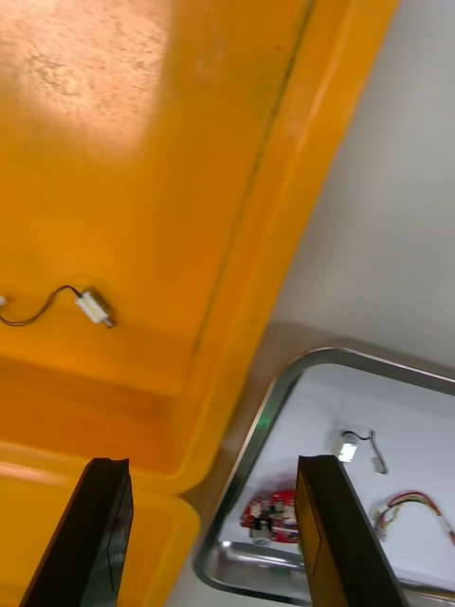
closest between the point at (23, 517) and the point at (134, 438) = point at (134, 438)
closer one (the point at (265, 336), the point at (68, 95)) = point at (68, 95)
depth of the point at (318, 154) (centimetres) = 15.0
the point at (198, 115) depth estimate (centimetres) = 20.3
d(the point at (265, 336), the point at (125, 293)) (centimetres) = 9.9
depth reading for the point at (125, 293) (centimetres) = 24.4
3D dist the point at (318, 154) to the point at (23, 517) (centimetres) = 37.6
